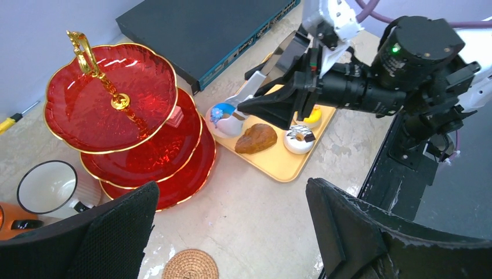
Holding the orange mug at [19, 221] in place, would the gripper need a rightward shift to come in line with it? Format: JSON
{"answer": false}
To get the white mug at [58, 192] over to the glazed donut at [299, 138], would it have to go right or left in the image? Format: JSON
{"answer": "right"}
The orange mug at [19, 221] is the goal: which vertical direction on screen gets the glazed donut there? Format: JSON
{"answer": "down"}
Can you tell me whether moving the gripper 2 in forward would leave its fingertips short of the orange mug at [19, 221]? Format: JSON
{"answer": true}
